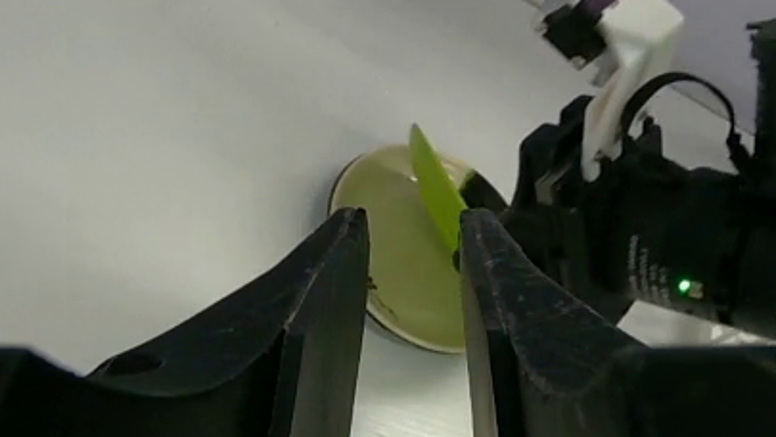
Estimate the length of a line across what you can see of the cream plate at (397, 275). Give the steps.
Actual span ≈ 13.1 cm
Opposite edges: (362, 157), (434, 349)
Apparent span = √((434 - 362)² + (349 - 157)²) = 205 px
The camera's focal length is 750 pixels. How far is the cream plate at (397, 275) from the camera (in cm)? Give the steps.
Depth = focal length · actual span / apparent span = 750 · 13.1 / 205 = 47.9 cm
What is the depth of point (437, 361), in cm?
46.8
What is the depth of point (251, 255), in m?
0.44
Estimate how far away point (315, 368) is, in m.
0.09
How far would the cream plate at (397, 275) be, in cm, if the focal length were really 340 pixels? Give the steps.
Depth = focal length · actual span / apparent span = 340 · 13.1 / 205 = 21.7 cm
